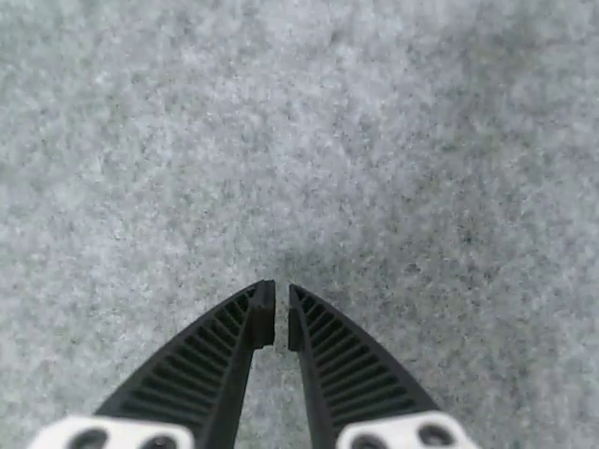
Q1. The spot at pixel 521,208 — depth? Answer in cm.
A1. Approx. 14.0 cm.

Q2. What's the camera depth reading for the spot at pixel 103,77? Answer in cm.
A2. Approx. 14.7 cm.

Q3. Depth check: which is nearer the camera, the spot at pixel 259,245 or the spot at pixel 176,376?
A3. The spot at pixel 176,376.

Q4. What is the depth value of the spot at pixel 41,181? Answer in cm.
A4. Approx. 14.4 cm.

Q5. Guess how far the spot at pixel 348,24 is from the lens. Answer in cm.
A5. Approx. 14.7 cm.

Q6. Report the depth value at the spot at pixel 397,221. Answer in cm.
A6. Approx. 14.0 cm.

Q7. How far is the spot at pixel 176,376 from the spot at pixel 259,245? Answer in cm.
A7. Approx. 5.7 cm.

